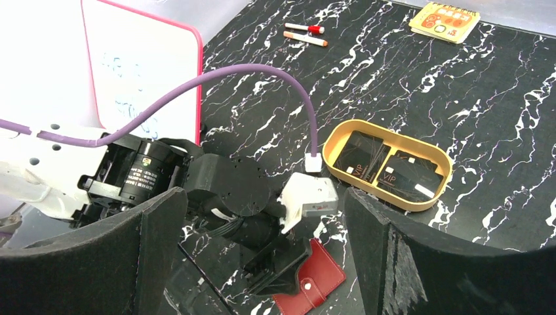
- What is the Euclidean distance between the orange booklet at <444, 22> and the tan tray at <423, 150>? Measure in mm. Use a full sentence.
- The distance from the orange booklet at <444, 22> to the tan tray at <423, 150> is 308 mm.
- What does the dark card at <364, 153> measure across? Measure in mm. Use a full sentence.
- The estimated width of the dark card at <364, 153> is 68 mm.
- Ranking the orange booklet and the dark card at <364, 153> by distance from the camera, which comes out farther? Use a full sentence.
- As for the orange booklet and the dark card at <364, 153>, the farther away is the orange booklet.
